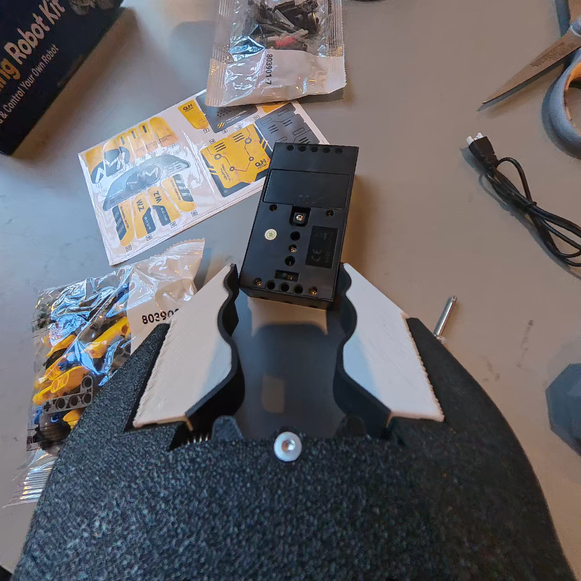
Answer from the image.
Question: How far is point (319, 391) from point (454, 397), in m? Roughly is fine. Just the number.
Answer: 0.09

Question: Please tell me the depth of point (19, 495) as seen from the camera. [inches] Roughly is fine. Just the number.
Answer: 6

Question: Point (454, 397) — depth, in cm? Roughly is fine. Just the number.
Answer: 7

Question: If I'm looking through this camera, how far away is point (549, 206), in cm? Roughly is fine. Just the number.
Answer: 15

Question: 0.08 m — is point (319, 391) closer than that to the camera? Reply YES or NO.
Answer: NO.

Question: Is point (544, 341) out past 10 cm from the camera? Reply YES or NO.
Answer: YES.

